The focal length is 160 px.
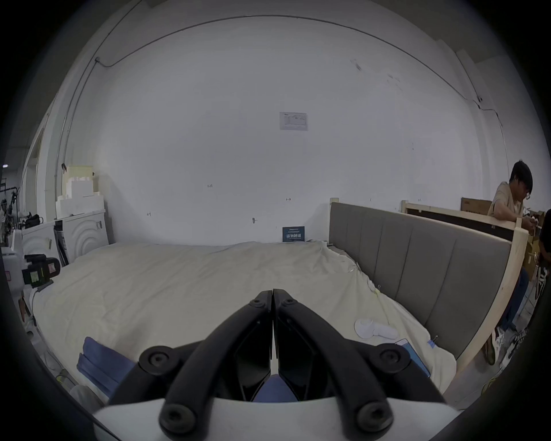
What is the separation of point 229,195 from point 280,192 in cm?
38.9

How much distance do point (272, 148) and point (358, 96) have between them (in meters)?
1.00

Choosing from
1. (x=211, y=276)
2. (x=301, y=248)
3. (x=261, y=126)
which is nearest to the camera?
(x=211, y=276)

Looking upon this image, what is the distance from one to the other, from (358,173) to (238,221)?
3.511 ft

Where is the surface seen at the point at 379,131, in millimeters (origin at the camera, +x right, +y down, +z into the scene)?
(964, -829, 1172)

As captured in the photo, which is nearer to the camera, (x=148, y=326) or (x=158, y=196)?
(x=148, y=326)

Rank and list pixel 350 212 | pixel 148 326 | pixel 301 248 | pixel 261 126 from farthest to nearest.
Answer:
1. pixel 261 126
2. pixel 301 248
3. pixel 350 212
4. pixel 148 326

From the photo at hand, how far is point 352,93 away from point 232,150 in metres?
1.22

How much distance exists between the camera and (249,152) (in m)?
1.17

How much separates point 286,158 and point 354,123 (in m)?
0.72

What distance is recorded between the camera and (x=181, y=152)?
1.13 m

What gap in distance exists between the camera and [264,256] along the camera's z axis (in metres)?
0.94

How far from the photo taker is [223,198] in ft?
3.98

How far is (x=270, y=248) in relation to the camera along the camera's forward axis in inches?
42.29

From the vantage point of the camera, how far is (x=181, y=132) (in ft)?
3.60

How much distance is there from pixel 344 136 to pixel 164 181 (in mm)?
1571

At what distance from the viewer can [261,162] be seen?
118.6 cm

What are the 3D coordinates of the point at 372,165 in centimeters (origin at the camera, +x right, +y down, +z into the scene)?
(85.5, -49.1, 122.9)

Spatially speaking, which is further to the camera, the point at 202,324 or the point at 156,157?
the point at 156,157

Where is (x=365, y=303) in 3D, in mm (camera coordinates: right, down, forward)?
(301, 277, 451)

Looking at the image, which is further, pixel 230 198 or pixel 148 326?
pixel 230 198

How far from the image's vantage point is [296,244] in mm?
1145

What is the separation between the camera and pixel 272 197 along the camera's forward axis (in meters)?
1.23
